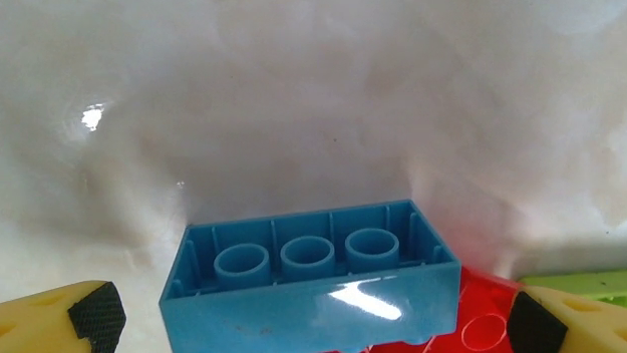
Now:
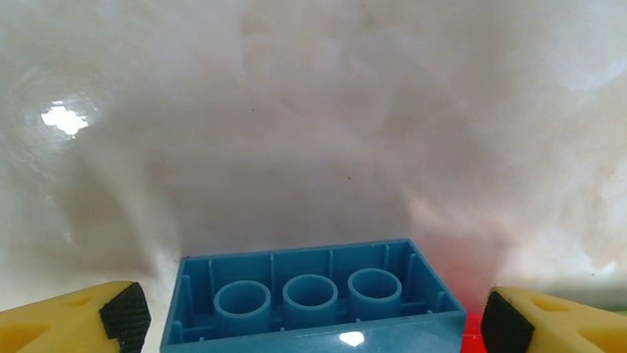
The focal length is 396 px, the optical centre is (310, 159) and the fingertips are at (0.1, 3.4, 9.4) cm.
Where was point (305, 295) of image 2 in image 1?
[302, 254]
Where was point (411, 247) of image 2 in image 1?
[412, 206]
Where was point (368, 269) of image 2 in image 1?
[366, 229]
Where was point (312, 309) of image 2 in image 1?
[307, 266]
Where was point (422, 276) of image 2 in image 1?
[422, 233]
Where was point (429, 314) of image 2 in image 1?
[422, 266]
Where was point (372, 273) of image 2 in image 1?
[370, 232]
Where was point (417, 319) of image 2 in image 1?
[410, 271]
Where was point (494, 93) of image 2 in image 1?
[479, 44]
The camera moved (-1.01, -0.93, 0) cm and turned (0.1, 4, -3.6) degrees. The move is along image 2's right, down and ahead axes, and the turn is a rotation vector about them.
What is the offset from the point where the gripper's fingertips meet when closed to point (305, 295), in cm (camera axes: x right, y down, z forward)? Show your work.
Same point in image 1: (302, 254)
Lens distortion: small
Corrected for the turn = (302, 254) rotated by (-0.1, -4, 3.6) degrees = (268, 254)
Disparity in y = 254 - 295 = -41 px
Pixels from centre = 254 - 159 = 95 px
Depth = (focal length × move down - pixels from centre × move ahead) / disparity = (396 × (-0.93) - 95 × 0) / (-41) = (-368.28 - 0) / (-41) = -368.28 / (-41) = 9.0 cm
Right of the camera = (x - centre x) × depth / focal length = (305 - 310) × 9.0 / 396 = -0.1 cm
Down from the camera = (y - centre y) × depth / focal length = (295 - 159) × 9.0 / 396 = 3.1 cm
From the fingertips = (right, down, depth) - fingertips = (-0.1, 3.1, 9.0) - (0.1, 3.4, 9.4) = (-0.2, -0.3, -0.4) cm
Between the fingers? yes
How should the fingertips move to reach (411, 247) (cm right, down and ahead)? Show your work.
Same point in image 1: (412, 206)
Lens distortion: small
Corrected for the turn = (412, 206) rotated by (-0.1, -4, 3.6) degrees = (380, 211)
Disparity in y = 211 - 247 = -36 px
Pixels from centre = 211 - 159 = 52 px
Depth = (focal length × move down - pixels from centre × move ahead) / disparity = (396 × (-0.93) - 52 × 0) / (-36) = (-368.28 - 0) / (-36) = -368.28 / (-36) = 10.2 cm
Right of the camera = (x - centre x) × depth / focal length = (411 - 310) × 10.2 / 396 = 2.6 cm
Down from the camera = (y - centre y) × depth / focal length = (247 - 159) × 10.2 / 396 = 2.3 cm
From the fingertips = (right, down, depth) - fingertips = (2.6, 2.3, 10.2) - (0.1, 3.4, 9.4) = (2.5, -1.1, 0.8) cm
Between the fingers? maybe
